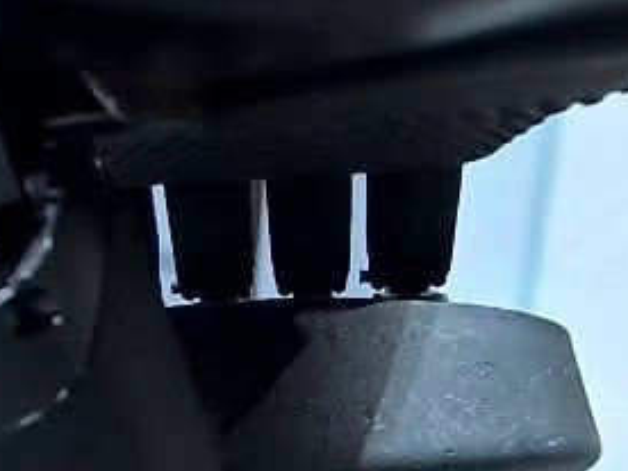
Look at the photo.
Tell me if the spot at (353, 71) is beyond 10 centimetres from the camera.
no
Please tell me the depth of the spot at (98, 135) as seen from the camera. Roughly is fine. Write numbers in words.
six centimetres
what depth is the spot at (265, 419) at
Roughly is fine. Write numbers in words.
eight centimetres
